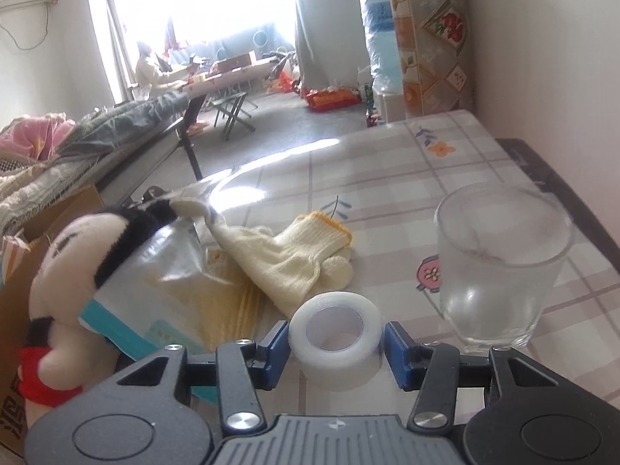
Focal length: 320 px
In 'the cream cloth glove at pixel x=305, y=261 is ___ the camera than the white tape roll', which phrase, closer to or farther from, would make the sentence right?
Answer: farther from
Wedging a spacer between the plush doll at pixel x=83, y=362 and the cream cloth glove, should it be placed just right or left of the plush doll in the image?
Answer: right
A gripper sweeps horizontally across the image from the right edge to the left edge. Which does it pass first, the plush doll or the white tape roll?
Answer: the white tape roll
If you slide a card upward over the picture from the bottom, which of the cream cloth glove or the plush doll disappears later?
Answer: the cream cloth glove
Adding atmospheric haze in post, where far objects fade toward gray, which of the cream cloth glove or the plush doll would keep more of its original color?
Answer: the plush doll
